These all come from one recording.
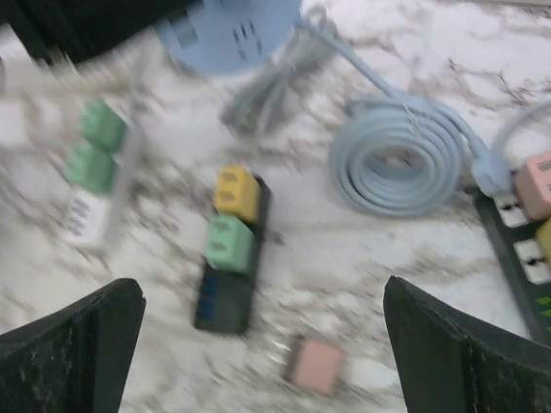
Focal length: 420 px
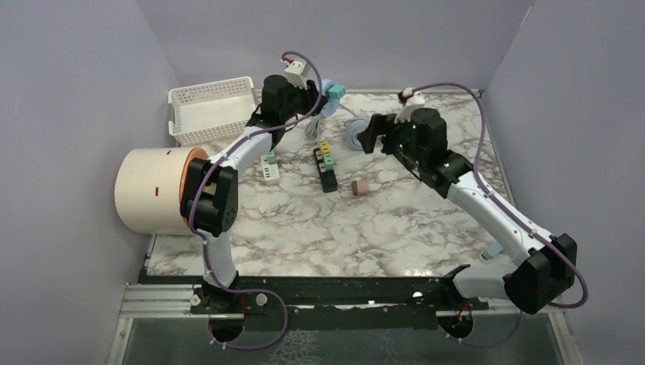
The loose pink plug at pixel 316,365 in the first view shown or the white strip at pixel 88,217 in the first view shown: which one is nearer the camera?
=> The loose pink plug.
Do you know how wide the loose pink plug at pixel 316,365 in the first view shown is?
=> 0.051 meters.
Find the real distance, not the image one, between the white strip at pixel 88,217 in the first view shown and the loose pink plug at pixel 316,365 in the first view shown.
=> 0.294 meters.
